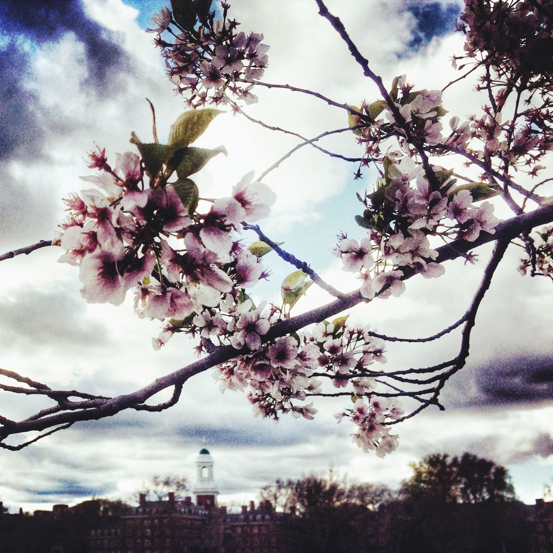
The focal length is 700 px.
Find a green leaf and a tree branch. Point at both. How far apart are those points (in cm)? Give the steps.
Green leaf: at (478, 190), depth ≈ 60.7 cm
Tree branch: at (294, 262), depth ≈ 59.2 cm
Offset across the image ≈ 17.1 cm
Depth offset = 60.7 - 59.2 = 1.5 cm
Distance = √(offset across the image² + depth offset²) = √(17.1² + 1.5²) = 17.2 cm
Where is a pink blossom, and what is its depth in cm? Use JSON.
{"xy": [254, 198], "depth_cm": 45.4}
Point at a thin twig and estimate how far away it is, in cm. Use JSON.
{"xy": [299, 136], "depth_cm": 67.3}
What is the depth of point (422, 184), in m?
0.589
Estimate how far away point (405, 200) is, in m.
0.590
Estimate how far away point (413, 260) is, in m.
0.594
